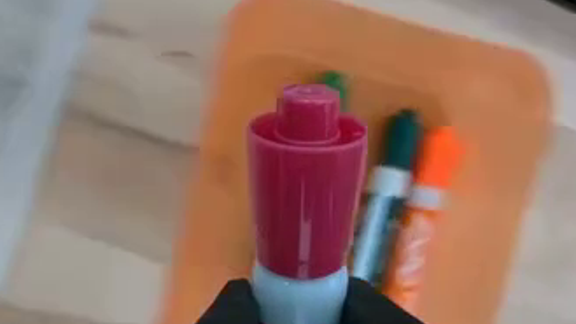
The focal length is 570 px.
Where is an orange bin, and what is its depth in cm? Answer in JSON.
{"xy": [471, 83], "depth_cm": 27.3}
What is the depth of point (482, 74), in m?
0.273
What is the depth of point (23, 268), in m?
0.266
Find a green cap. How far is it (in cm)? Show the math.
Location: (405, 130)
Endpoints: (399, 166), (406, 109)
Size in the image = sqrt((406 - 399)^2 + (166 - 109)^2) = 57 px
Real size ≈ 2.6 cm
Depth = focal length * real size / size in the image = 570 * 2.6 / 57 = 26.0 cm
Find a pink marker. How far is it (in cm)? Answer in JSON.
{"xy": [309, 140], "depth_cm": 8.7}
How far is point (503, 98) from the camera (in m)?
0.275
